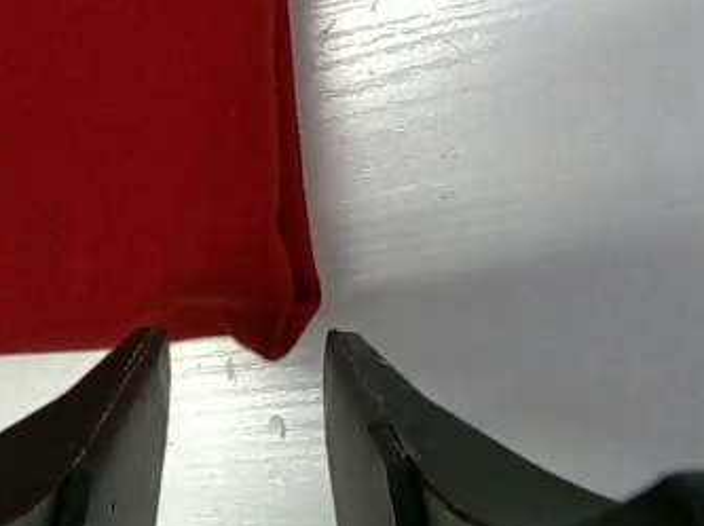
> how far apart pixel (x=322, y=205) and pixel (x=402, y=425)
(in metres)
roughly 0.074 m
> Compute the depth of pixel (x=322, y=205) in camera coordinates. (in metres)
Looks like 0.164 m.
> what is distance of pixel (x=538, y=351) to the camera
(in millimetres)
Somewhere near 163 mm.
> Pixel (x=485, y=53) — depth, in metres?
0.152 m or so.
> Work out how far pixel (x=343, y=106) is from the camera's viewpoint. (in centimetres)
Around 15.9 cm.
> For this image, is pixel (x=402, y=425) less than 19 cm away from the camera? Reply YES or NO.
YES.
